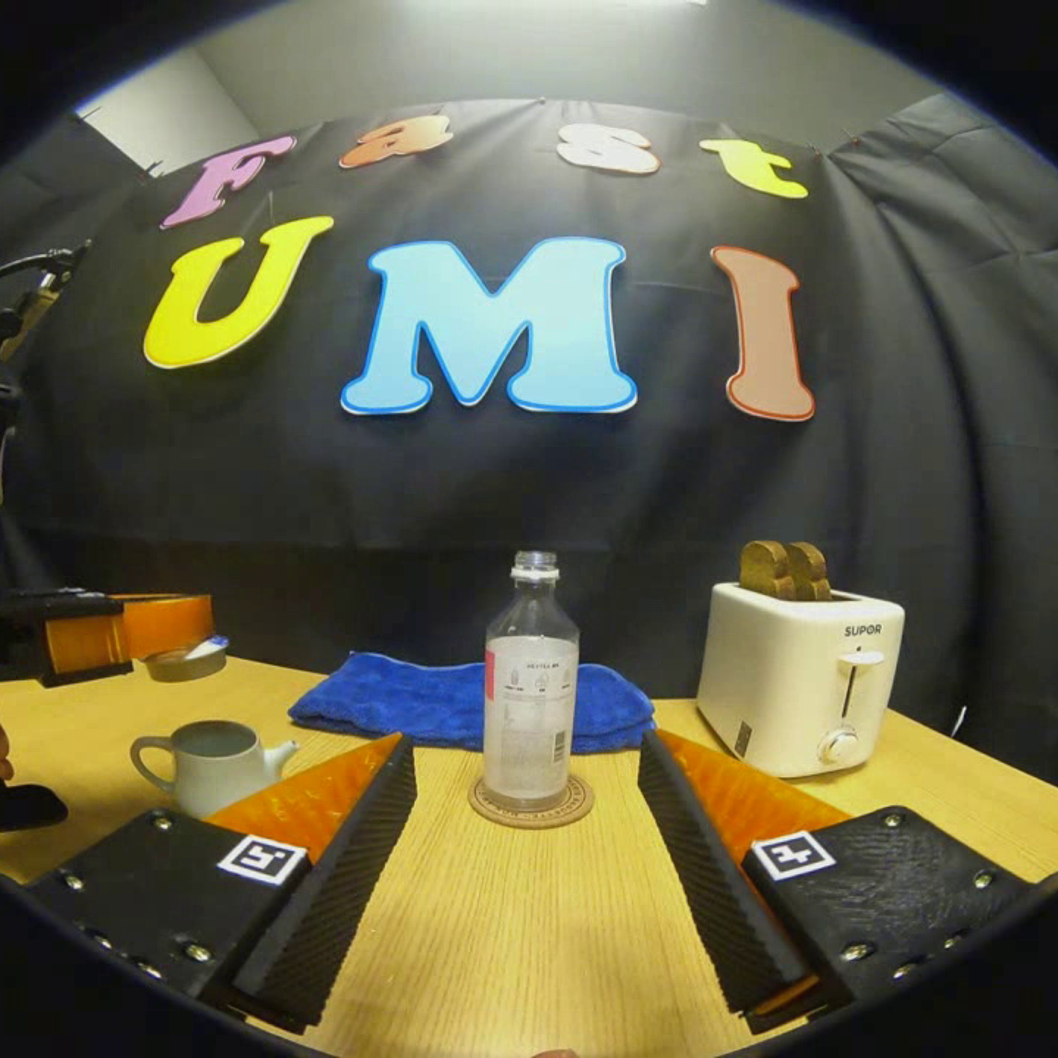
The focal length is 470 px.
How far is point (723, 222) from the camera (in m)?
0.513
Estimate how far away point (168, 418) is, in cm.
51.6
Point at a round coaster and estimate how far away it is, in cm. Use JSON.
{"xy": [576, 803], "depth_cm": 28.8}
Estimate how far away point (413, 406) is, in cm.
51.3
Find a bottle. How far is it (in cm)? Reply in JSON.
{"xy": [531, 644], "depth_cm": 26.5}
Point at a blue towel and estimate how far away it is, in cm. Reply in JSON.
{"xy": [387, 695], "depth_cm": 42.8}
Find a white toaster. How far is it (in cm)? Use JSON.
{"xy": [798, 656], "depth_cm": 28.0}
